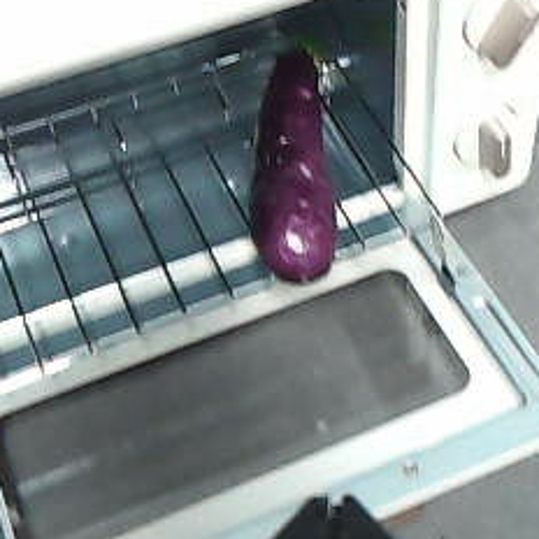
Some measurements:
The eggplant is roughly 33 millimeters across.
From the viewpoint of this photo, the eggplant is 485 millimeters away.
